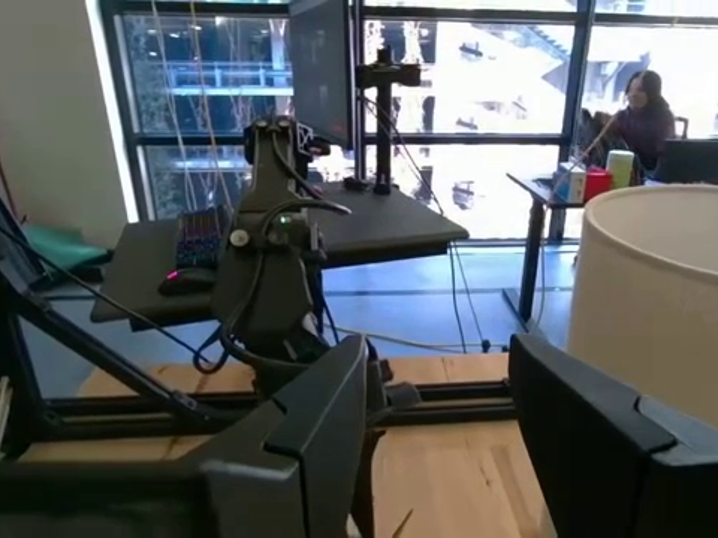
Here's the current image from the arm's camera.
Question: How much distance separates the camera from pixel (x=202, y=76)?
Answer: around 11.5 ft

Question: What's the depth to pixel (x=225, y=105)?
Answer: around 11.7 ft

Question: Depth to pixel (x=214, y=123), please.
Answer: around 11.9 ft

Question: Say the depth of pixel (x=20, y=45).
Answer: around 10.3 ft

